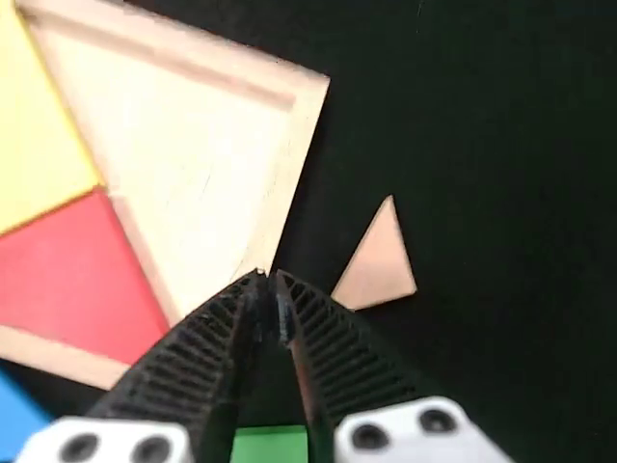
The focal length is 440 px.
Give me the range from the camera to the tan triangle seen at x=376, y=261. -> 16.1 centimetres
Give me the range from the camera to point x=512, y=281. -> 17.0 centimetres
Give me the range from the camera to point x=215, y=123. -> 16.5 centimetres
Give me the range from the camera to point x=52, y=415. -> 15.4 centimetres
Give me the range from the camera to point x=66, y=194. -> 15.7 centimetres
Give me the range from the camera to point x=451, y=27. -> 17.5 centimetres
